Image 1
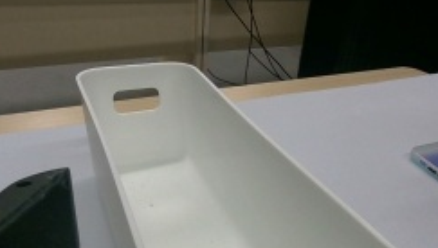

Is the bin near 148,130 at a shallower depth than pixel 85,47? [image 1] yes
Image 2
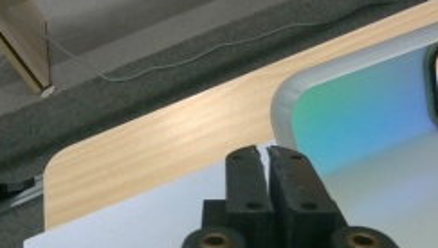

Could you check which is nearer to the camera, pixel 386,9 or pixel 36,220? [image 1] pixel 36,220
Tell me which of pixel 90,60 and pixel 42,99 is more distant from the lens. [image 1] pixel 42,99
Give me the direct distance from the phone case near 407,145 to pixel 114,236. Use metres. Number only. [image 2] 0.19
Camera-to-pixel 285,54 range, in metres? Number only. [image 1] 2.12
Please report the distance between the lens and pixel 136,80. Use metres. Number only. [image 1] 0.34
